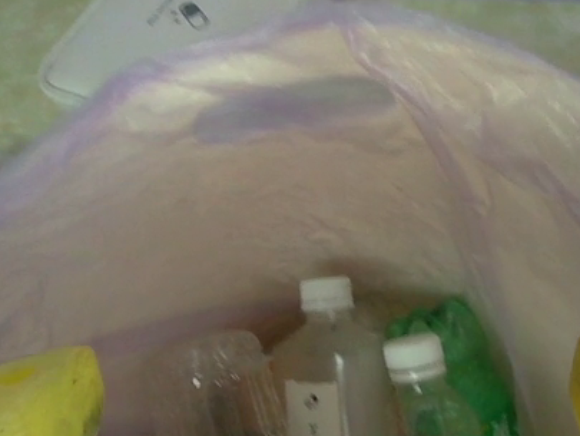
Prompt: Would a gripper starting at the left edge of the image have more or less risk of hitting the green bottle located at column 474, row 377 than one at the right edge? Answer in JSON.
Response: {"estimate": "less"}

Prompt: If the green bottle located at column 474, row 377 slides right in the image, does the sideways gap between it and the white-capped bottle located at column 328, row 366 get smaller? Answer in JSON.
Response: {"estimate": "no"}

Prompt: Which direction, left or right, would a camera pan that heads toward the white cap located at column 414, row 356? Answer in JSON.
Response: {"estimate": "right"}

